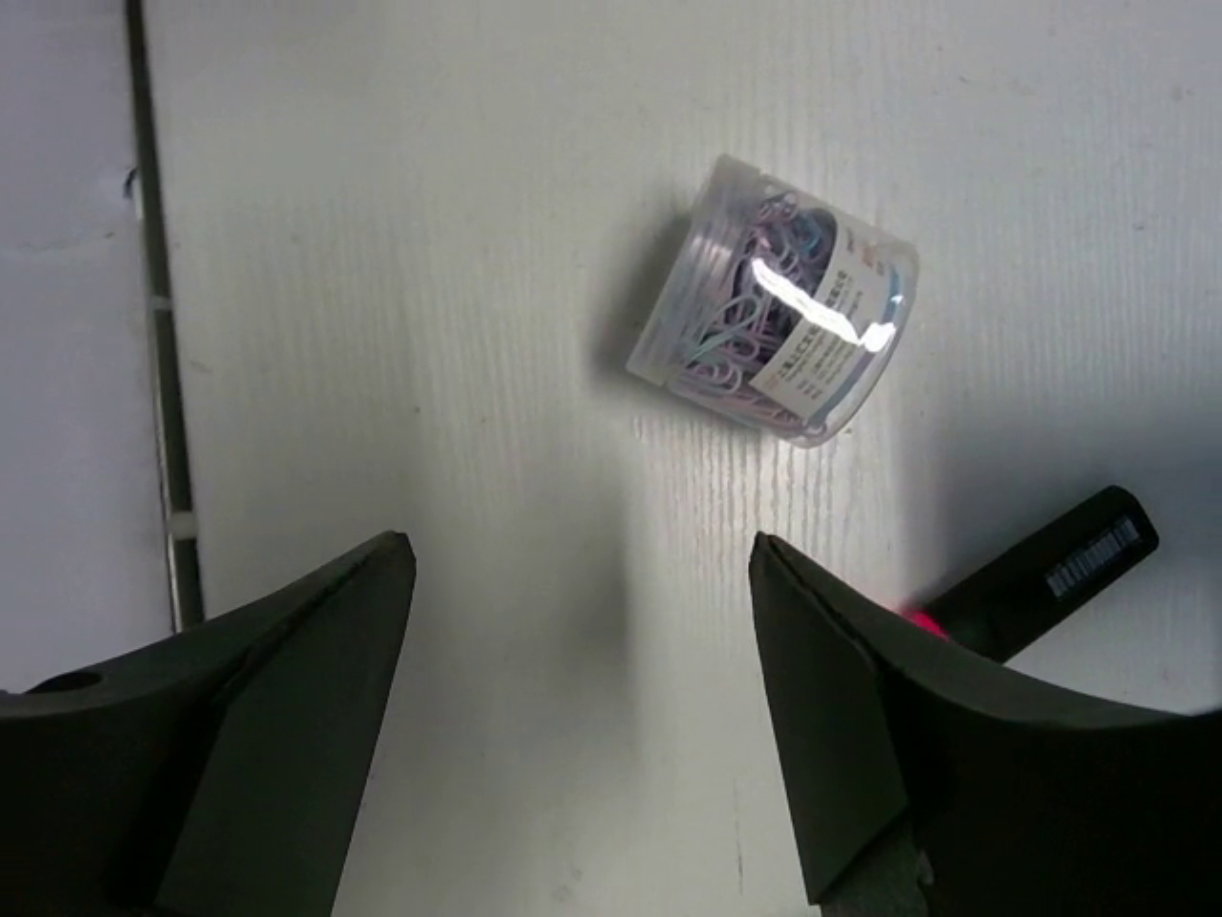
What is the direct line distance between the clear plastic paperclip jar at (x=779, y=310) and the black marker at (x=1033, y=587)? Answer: 123 mm
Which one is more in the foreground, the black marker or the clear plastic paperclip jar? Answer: The clear plastic paperclip jar
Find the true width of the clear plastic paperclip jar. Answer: 53 mm
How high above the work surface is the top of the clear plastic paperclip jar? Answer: 56 mm
